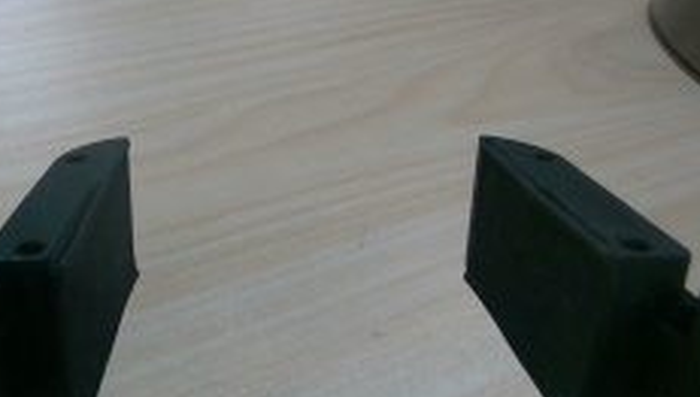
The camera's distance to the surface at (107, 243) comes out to 82 millimetres.
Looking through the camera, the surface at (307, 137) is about 201 millimetres away.
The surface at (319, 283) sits 165 millimetres from the camera.
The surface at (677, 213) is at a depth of 215 millimetres.
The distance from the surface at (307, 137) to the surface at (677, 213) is 114 millimetres.
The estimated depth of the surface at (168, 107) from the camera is 197 millimetres.
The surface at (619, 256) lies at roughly 75 millimetres from the camera.
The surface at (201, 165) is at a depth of 183 millimetres.
